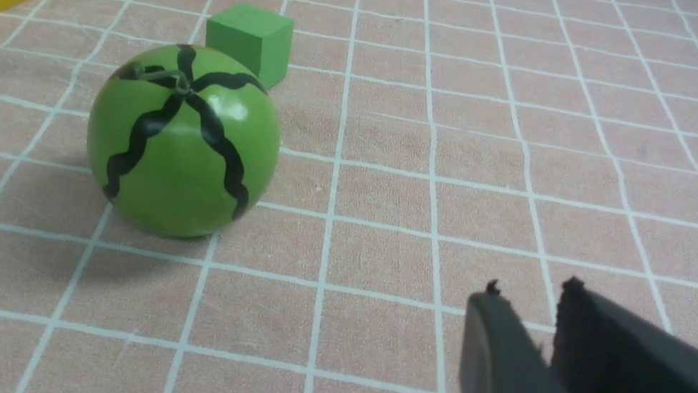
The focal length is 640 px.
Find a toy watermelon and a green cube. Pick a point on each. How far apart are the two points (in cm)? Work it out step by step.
Toy watermelon: pixel (182, 138), depth ~ 22.5 cm
Green cube: pixel (249, 33), depth ~ 33.0 cm
Difference across the image ~ 6.4 cm
Depth difference = 33.0 - 22.5 = 10.5 cm
Total distance = sqrt(difference across the image**2 + depth difference**2) = sqrt(6.4**2 + 10.5**2) = 12.3 cm
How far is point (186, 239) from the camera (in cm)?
27.6
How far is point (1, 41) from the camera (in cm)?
36.7
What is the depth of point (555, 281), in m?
0.28
